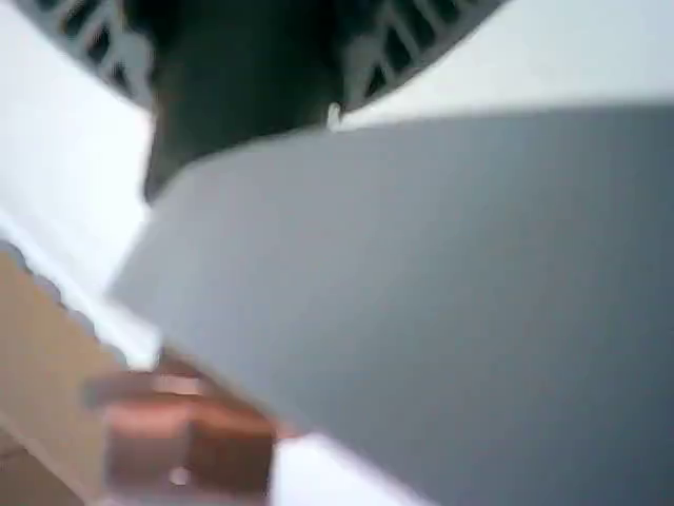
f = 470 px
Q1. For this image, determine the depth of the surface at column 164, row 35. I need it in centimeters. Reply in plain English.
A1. It's roughly 8.1 centimetres from the lens.

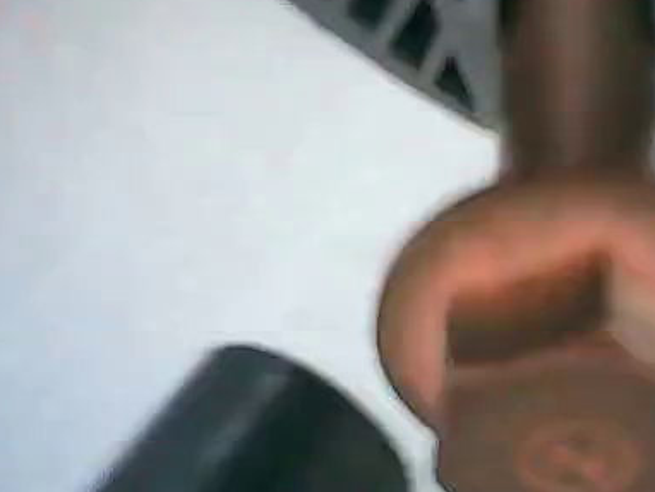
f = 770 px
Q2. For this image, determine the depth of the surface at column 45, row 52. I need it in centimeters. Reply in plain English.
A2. It's roughly 16.6 centimetres from the lens.

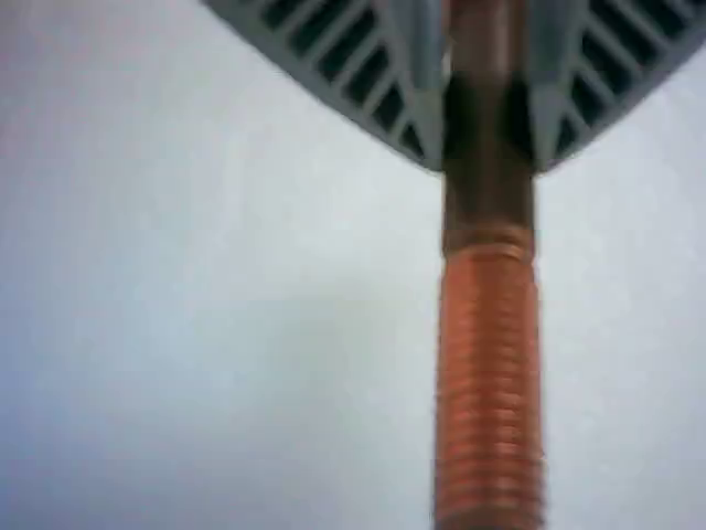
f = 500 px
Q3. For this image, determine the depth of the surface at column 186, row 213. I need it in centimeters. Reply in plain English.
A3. It's roughly 18.8 centimetres from the lens.

